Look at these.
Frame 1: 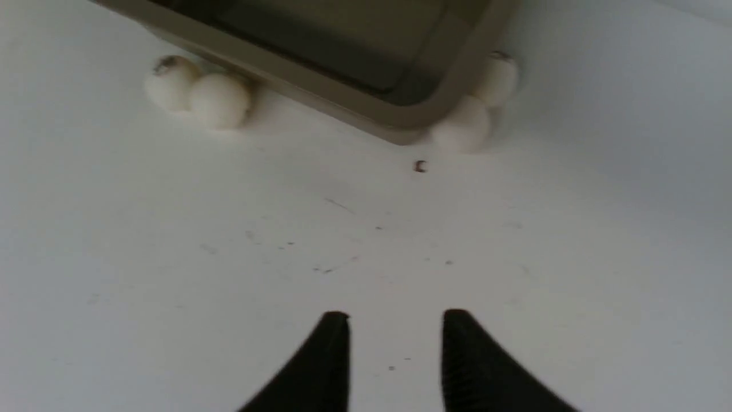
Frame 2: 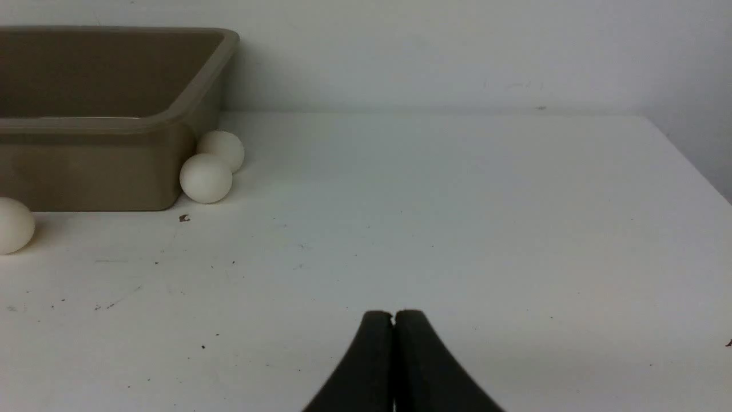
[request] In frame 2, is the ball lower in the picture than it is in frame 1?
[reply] yes
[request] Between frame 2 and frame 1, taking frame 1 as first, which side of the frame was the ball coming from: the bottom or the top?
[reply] the top
